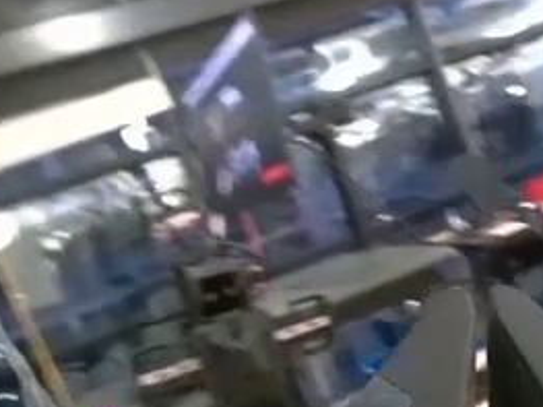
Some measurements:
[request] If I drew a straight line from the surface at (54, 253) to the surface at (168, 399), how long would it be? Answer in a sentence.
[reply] My estimate is 3.18 meters.
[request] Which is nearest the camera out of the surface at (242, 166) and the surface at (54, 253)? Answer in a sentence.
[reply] The surface at (242, 166) is closest.
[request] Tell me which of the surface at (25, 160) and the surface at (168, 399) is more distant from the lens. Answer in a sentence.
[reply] The farther one is the surface at (25, 160).
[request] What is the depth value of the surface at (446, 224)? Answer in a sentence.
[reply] Its depth is about 3.76 meters.
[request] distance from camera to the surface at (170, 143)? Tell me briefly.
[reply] Looks like 3.73 meters.
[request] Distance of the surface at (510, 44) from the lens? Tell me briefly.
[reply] About 3.92 meters from the camera.
